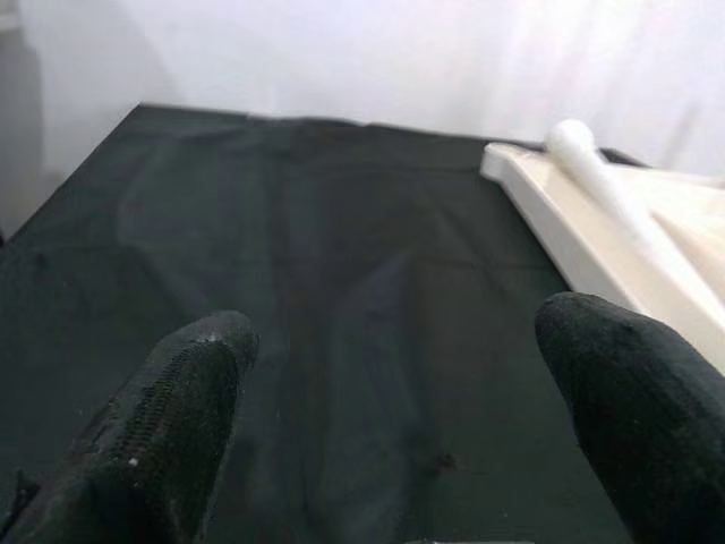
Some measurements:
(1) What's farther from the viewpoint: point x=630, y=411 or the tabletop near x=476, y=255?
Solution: the tabletop near x=476, y=255
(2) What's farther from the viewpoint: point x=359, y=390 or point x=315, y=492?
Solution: point x=359, y=390
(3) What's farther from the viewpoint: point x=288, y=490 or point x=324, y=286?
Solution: point x=324, y=286
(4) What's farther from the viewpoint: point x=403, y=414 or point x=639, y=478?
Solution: point x=403, y=414
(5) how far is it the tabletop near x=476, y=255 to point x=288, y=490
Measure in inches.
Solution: 10.4 inches
